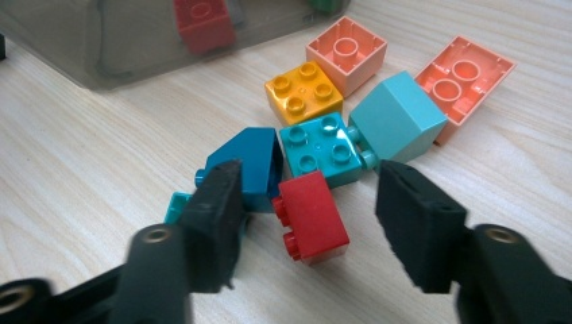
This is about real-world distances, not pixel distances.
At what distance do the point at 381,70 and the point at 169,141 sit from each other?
5.30 inches

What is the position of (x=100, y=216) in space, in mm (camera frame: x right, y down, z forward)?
(-102, 30, 160)

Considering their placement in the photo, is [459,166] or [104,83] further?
[104,83]

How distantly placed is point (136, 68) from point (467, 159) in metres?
0.198

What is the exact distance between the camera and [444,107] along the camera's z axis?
0.141m

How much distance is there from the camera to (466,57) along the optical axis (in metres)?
0.150

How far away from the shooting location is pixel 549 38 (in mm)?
173

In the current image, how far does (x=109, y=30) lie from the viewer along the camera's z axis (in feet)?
0.503

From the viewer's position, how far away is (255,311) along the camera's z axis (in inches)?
5.16

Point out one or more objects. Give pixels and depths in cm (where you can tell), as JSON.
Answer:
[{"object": "teal brick", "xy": [321, 147], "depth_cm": 13.9}, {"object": "red brick", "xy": [203, 23], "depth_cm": 16.8}, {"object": "blue brick", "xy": [246, 158]}, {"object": "yellow brick", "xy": [304, 92], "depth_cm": 15.5}]

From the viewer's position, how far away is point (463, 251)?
69 millimetres

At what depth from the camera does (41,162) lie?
0.592 ft

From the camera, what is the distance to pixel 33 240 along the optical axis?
159 mm

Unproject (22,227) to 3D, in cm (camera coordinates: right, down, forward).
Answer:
(-14.7, 3.7, 16.3)

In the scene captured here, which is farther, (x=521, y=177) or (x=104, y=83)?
(x=104, y=83)

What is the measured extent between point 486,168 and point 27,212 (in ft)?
0.822

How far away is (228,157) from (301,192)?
37 mm

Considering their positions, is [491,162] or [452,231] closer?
[452,231]
